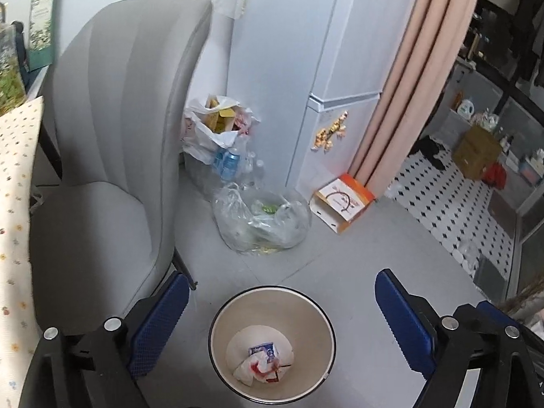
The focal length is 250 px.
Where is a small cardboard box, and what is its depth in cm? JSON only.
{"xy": [342, 200], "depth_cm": 113.8}
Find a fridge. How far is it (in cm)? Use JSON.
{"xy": [317, 35], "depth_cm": 60.4}
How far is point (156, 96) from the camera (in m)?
0.285
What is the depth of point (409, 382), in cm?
70.9
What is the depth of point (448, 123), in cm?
208.2
